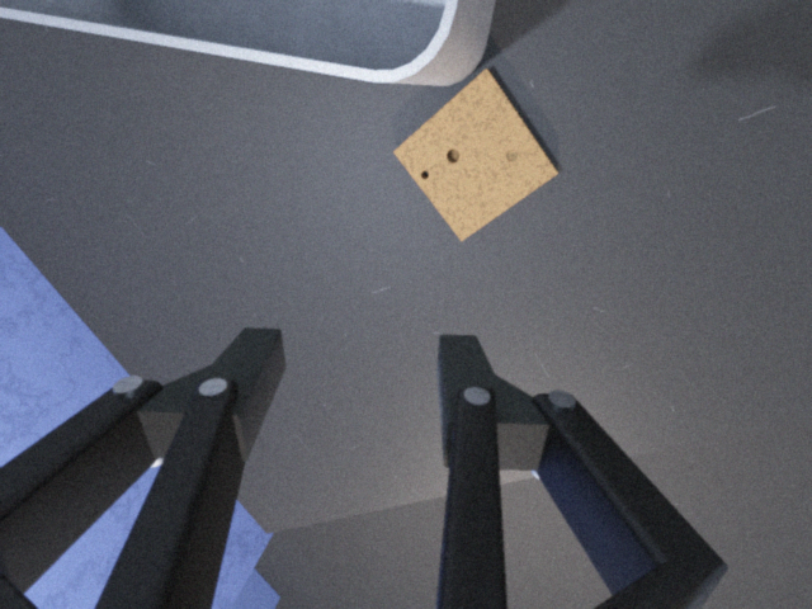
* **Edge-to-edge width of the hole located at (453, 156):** 1.3 cm
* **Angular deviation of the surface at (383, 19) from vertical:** 90°
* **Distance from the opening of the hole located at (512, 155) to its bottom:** 0.3 cm
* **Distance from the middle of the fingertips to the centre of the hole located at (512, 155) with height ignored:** 2.7 cm
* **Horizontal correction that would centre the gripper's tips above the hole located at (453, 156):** 2.7 cm
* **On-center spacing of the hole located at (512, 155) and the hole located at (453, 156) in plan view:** 5.3 cm
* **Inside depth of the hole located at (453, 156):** 1.2 cm
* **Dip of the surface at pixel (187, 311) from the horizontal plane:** 0°
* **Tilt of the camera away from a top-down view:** 30°
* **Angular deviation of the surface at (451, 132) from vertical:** 90°
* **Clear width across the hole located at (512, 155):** 1.0 cm
